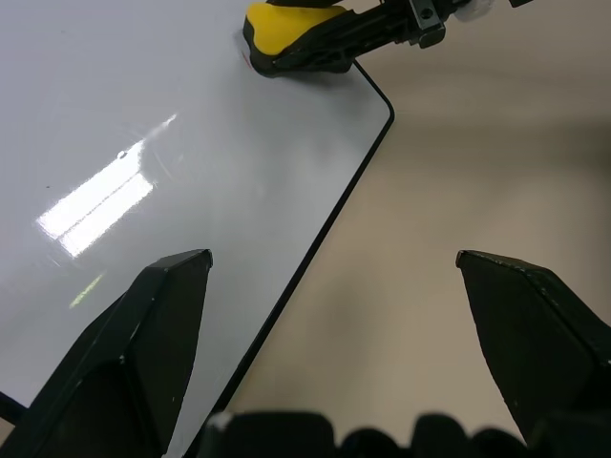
[request] From the camera, how far is pixel [560, 343]? I need it in millimeters. Reply in plain English.
[reply] That's 65mm.
[request] From the camera, how far is pixel [422, 17]? I need it in millimeters. Reply in plain English.
[reply] That's 189mm.
[request] From the camera, how far is pixel [133, 126]? I need it in millimeters. Reply in plain English.
[reply] That's 169mm.
[request] From the camera, how far is pixel [281, 290]? I need it in millimeters. Reply in plain English.
[reply] That's 195mm.
[request] From the camera, how far is pixel [579, 347]? I need it in millimeters. Reply in plain English.
[reply] That's 61mm.
[request] From the camera, how far is pixel [233, 63]? I need it in millimeters. Reply in plain English.
[reply] That's 216mm.
